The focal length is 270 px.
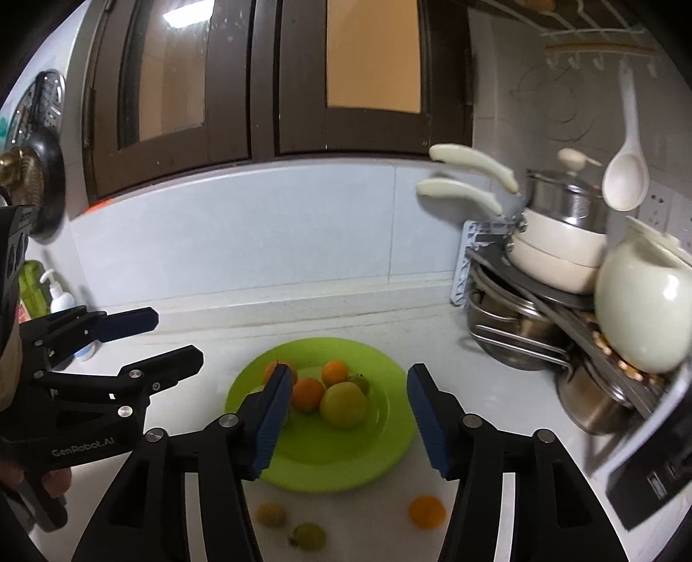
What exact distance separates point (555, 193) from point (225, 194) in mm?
443

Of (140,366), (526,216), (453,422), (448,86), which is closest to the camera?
(453,422)

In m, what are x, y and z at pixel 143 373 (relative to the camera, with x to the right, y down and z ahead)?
(-0.099, 0.037, 0.095)

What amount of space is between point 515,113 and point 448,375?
1.447ft

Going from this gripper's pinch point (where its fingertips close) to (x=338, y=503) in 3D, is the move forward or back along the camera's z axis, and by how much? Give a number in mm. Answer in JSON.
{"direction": "forward", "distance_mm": 64}

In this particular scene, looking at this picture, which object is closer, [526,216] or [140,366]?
[140,366]

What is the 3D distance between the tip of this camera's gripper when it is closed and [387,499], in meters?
0.171

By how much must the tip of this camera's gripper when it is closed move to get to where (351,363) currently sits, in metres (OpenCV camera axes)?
(0.000, 0.051, 0.214)

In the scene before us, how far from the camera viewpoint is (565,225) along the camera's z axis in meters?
0.239

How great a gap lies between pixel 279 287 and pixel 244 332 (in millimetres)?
96

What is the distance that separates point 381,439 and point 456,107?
1.753ft

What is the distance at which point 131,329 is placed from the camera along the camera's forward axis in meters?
0.144

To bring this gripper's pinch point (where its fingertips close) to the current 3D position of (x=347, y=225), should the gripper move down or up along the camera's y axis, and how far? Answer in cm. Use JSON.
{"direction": "up", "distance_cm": 14.4}

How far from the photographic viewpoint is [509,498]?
0.573 feet

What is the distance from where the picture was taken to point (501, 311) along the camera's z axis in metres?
0.314

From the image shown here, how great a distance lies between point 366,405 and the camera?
0.255m

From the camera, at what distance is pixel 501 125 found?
332 millimetres

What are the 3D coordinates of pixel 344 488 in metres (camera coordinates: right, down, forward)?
(-0.005, 0.170, 0.193)

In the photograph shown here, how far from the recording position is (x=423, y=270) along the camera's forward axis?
0.457 meters

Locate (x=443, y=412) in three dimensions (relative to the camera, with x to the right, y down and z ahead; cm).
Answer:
(3.0, 3.7, 7.6)

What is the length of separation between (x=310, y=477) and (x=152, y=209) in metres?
0.412

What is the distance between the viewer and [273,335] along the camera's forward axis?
0.409m

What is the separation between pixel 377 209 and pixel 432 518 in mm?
392

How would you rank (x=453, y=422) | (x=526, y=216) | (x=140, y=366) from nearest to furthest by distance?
(x=453, y=422) → (x=140, y=366) → (x=526, y=216)

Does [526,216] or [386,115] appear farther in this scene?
[386,115]

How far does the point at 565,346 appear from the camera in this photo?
27.6 centimetres

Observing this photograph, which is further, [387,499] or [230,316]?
[230,316]
